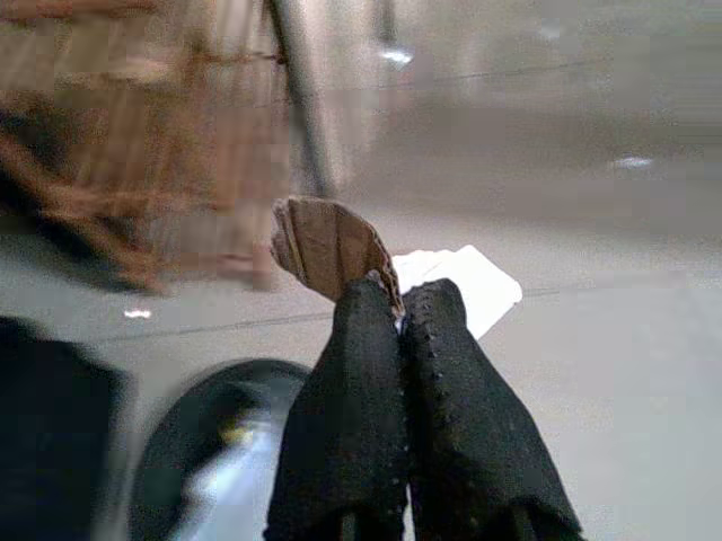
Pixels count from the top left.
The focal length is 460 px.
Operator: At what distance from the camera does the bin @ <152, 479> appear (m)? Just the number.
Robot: 0.453
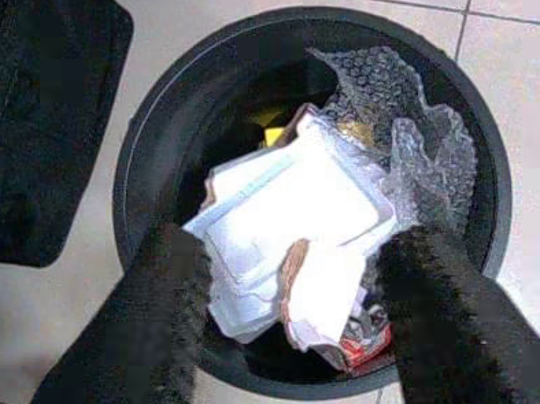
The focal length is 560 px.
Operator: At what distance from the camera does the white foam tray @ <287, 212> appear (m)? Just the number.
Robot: 0.397
